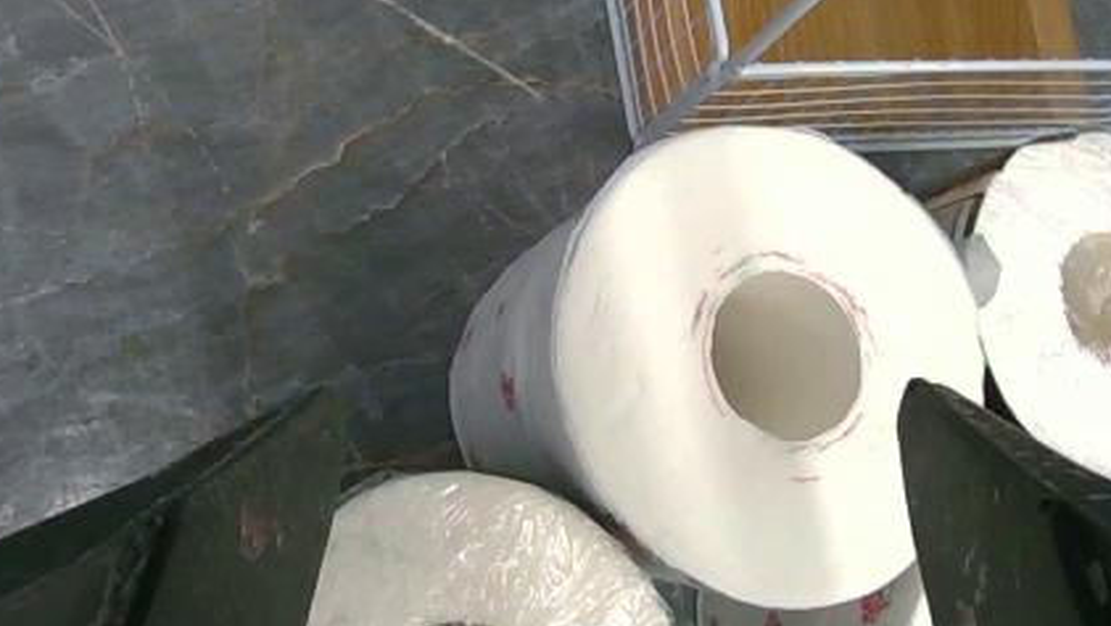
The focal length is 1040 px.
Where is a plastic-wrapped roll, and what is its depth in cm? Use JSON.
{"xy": [1109, 270], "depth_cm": 28.5}
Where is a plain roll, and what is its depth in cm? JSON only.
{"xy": [700, 352], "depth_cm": 22.5}
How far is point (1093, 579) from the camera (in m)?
0.083
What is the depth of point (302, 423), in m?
0.133
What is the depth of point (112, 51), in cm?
30.6
